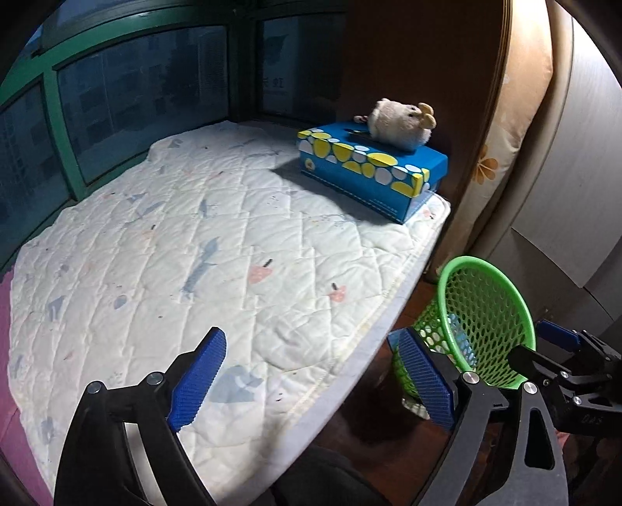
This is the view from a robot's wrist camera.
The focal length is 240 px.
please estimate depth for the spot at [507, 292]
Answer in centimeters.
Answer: 37.5
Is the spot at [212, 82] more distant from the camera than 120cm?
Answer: No
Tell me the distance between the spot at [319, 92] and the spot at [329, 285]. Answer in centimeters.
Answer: 63.3
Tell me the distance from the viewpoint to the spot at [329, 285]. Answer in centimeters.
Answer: 26.7
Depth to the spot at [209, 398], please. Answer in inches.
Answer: 7.0
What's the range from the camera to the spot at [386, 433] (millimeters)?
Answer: 606
